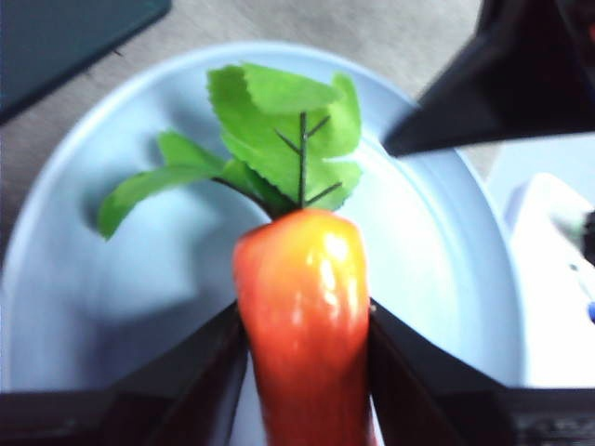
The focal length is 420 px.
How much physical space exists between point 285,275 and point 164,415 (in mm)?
39

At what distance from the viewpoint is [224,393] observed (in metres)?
0.103

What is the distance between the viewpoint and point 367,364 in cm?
11.5

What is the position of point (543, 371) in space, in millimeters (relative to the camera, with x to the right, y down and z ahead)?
(164, 101, 291)

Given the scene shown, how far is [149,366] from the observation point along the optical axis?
0.289ft

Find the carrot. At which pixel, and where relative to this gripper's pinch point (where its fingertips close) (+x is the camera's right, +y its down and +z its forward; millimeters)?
(306,317), offset (-1, -8, -27)

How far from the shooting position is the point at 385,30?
1.239 feet

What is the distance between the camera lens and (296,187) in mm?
119

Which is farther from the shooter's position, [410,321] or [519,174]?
[519,174]

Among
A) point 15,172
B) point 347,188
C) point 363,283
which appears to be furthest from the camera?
point 15,172

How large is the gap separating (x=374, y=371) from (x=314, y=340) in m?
0.024

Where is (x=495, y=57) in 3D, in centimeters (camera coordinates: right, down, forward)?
(5.5, -4.8, 12.3)

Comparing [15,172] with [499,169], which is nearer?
[15,172]

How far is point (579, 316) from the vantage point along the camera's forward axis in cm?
32.5

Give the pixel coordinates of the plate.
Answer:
(112,308)

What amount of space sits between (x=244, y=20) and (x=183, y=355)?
28.8 cm

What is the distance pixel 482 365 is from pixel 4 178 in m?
0.287

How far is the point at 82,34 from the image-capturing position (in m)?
0.253

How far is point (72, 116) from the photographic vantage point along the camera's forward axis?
230 mm
